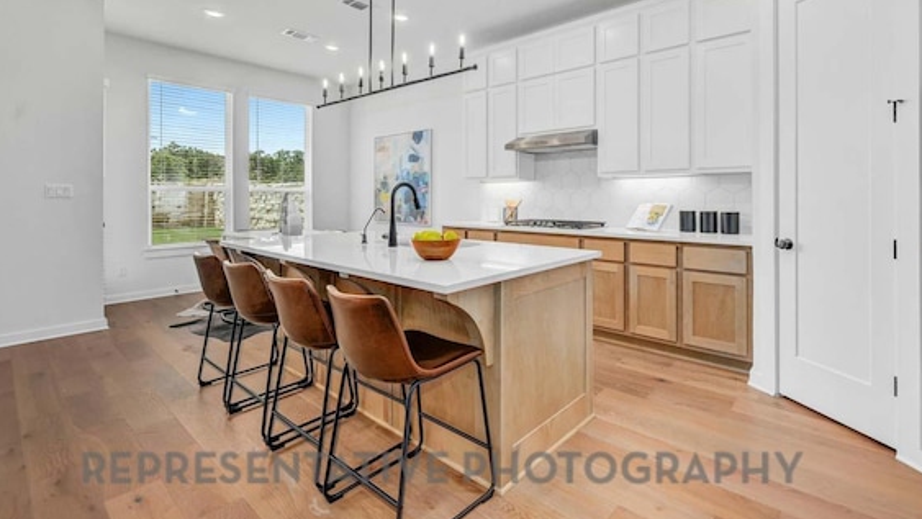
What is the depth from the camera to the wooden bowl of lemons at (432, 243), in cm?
209.8
